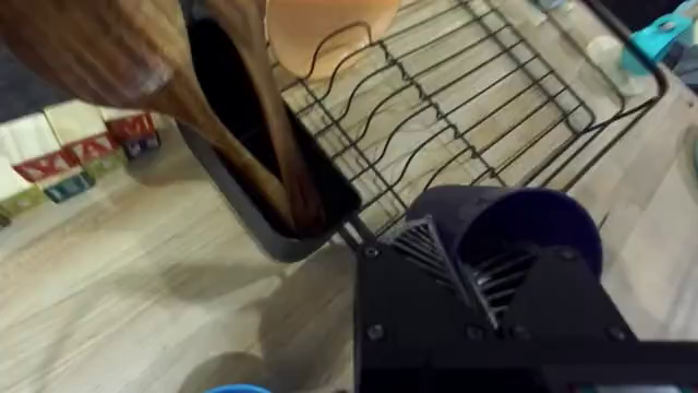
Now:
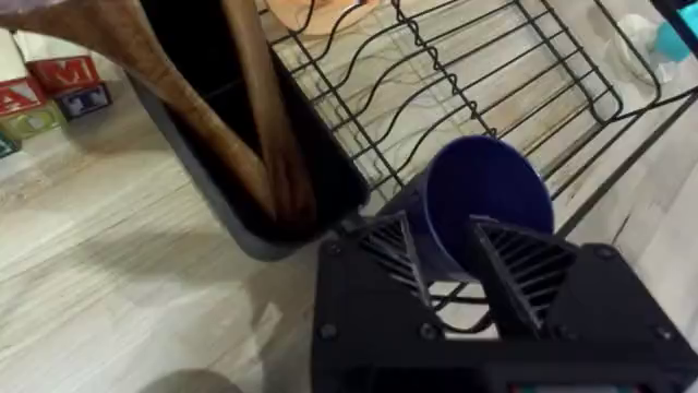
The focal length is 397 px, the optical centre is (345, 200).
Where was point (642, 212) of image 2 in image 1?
[619, 210]
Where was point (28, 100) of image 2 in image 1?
[105, 148]
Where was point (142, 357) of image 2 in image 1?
[194, 343]
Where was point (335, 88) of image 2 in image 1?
[337, 121]
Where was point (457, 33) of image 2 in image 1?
[440, 67]
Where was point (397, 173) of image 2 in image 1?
[393, 187]
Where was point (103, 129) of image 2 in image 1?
[155, 166]
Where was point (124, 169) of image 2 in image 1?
[173, 196]
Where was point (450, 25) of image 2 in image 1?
[434, 61]
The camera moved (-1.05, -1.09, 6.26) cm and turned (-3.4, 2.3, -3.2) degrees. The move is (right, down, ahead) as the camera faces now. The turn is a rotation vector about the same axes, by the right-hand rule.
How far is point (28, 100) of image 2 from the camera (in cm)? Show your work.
Match in image 1: (105, 148)
Lens distortion: small
Corrected for the turn = (105, 148) rotated by (3.4, -2.3, 3.2) degrees = (84, 108)
Parallax in x = 84 - 28 = 56 px
Pixels from centre = 84 - 345 = -261 px
Depth = (focal length * move right - pixels from centre * move ahead) / parallax = (397 * (-1.05) - (-261) * 6.26) / 56 = (-416.85 - (-1633.86)) / 56 = 1217.01 / 56 = 21.7 cm
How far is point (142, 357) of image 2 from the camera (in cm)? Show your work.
Match in image 1: (194, 343)
Lens distortion: small
Corrected for the turn = (194, 343) rotated by (3.4, -2.3, 3.2) degrees = (171, 310)
Parallax in y = 310 - 357 = -47 px
Pixels from centre = 310 - 200 = 110 px
Depth = (focal length * move down - pixels from centre * move ahead) / parallax = (397 * (-1.09) - 110 * 6.26) / (-47) = (-432.73 - 688.6) / (-47) = -1121.33 / (-47) = 23.9 cm
